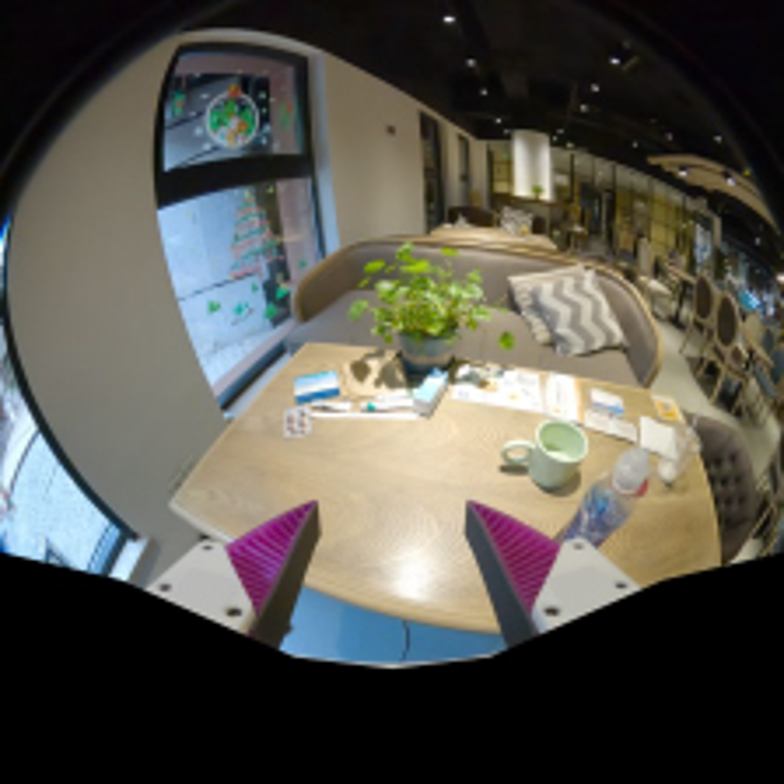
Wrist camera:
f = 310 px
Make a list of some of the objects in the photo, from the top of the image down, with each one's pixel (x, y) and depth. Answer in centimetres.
grey zigzag pillow: [512, 218], 325.2 cm
grey zigzag pillow: [519, 285], 139.5 cm
grey sofa: [323, 302], 159.5 cm
green potted plant: [425, 306], 63.8 cm
grey zigzag pillow: [579, 320], 118.4 cm
blue and white box: [309, 386], 69.8 cm
blue and white box: [428, 393], 63.6 cm
light green mug: [519, 453], 53.5 cm

